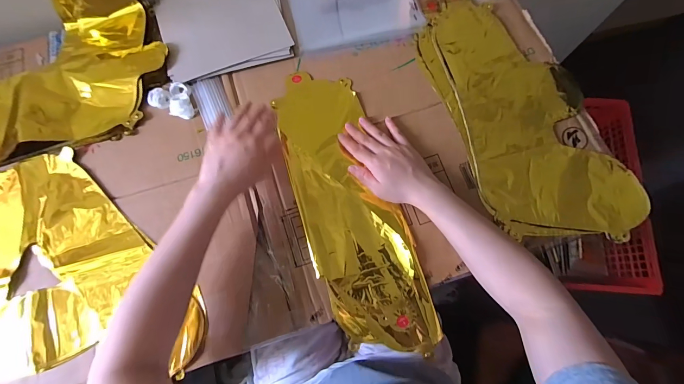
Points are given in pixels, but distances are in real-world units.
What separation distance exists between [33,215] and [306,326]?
409mm

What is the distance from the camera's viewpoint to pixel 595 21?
3.603ft

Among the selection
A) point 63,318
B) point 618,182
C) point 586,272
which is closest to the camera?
point 63,318

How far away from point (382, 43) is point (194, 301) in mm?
481

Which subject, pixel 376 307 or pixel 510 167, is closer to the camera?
pixel 376 307

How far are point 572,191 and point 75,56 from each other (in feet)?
2.61

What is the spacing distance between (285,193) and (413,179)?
0.595 feet

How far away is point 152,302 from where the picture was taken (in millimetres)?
318

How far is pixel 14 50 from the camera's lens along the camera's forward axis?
52.4 centimetres

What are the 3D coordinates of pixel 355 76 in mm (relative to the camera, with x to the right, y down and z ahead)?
(21, -184, 507)

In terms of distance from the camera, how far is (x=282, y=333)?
42.2 centimetres

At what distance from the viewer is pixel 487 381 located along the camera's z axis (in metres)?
0.75

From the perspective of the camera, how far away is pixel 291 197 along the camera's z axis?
45.6 cm

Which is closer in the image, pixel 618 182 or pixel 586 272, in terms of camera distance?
pixel 618 182

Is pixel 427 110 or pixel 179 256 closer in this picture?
pixel 179 256

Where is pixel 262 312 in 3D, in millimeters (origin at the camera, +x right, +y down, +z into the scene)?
(-106, 161, 424)

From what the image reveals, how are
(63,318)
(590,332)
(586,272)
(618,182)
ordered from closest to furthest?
1. (590,332)
2. (63,318)
3. (618,182)
4. (586,272)

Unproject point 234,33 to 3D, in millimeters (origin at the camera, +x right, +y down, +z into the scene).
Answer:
(-201, -295, 593)

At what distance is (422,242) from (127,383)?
1.172 ft

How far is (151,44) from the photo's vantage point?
51.0 centimetres

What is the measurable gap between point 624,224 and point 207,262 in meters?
0.59

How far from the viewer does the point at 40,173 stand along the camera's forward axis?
0.46 meters

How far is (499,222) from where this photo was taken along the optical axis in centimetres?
45.2
